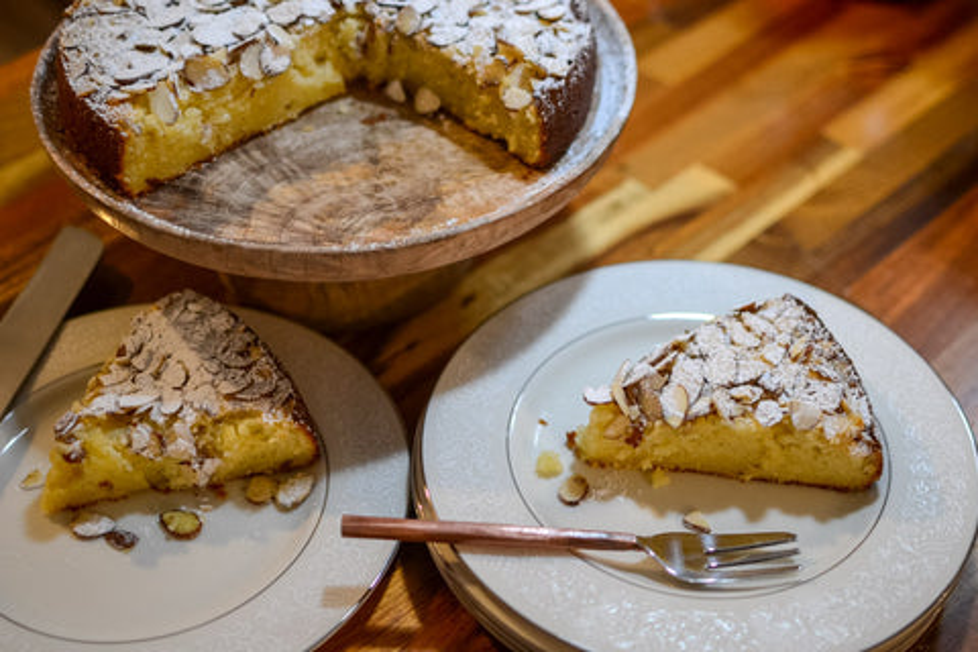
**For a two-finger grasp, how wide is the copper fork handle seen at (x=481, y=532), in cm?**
Around 0.6 cm across.

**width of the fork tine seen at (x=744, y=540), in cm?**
About 0.5 cm, judging by the image.

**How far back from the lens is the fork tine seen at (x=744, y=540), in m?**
Depth: 0.465 m.

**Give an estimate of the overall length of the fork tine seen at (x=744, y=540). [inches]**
Somewhere around 1.2 in.

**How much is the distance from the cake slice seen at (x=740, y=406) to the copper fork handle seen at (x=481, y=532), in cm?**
roughly 10.0 cm

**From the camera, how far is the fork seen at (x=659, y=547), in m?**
About 0.461 m from the camera.

